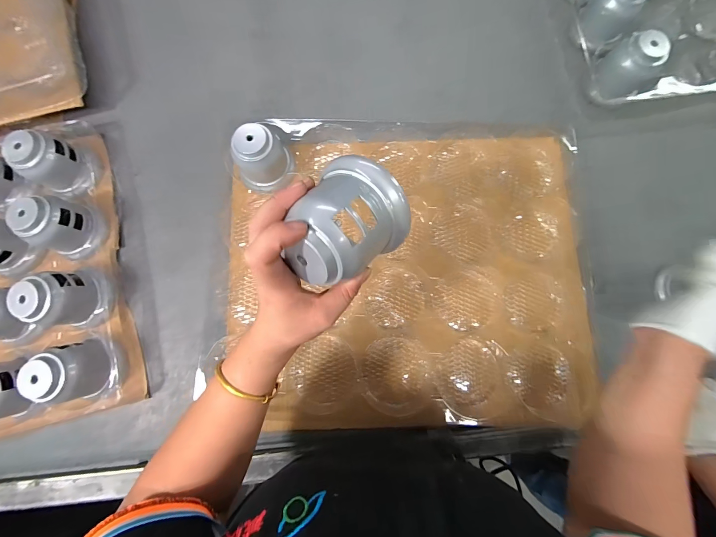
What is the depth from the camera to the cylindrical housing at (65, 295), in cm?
42.7
